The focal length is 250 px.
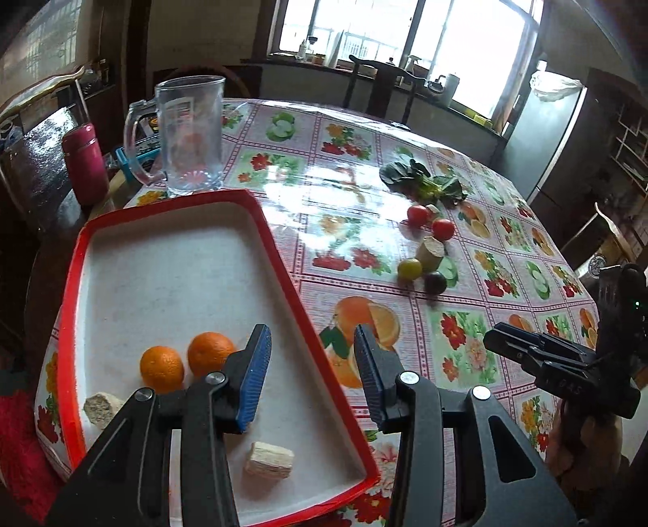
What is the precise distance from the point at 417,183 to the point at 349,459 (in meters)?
0.403

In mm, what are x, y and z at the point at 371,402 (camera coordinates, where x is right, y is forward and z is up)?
(22, 81, -50)

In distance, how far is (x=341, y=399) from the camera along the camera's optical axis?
0.149 m

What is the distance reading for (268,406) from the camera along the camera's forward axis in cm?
15.8

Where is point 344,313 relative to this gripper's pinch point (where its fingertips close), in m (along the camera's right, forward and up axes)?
(0.031, 0.093, -0.009)

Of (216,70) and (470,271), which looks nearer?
(470,271)

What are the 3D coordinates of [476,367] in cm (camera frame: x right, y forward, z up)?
(17.4, 20.6, -10.7)

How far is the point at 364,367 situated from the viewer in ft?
0.315

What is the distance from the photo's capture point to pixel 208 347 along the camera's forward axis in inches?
5.86

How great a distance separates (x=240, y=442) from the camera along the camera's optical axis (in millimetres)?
136

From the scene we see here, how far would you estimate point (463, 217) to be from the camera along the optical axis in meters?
0.385

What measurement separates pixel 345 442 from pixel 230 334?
12.1 cm

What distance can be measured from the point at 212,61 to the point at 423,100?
4.467ft

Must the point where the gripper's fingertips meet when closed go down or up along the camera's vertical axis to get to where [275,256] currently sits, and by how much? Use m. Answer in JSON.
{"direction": "up", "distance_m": 0.044}

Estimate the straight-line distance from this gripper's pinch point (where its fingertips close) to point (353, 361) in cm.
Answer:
8.6

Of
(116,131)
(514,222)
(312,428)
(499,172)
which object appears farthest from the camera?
(499,172)

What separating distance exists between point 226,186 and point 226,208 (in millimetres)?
70

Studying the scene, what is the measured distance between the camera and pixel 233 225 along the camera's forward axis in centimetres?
26.2

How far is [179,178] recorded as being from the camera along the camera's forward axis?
0.258 meters

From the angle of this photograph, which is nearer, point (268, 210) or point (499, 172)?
point (268, 210)

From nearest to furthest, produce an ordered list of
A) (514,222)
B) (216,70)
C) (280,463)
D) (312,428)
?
(280,463), (312,428), (514,222), (216,70)

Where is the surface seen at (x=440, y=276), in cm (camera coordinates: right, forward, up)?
(14.2, 24.9, -1.2)

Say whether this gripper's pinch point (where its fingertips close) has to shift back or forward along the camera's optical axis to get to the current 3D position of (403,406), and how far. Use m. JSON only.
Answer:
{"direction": "back", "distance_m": 0.062}

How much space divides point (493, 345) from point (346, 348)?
0.131 meters

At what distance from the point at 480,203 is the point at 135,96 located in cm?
189.0

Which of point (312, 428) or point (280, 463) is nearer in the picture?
point (280, 463)

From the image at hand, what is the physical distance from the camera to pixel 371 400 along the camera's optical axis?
3.18 inches
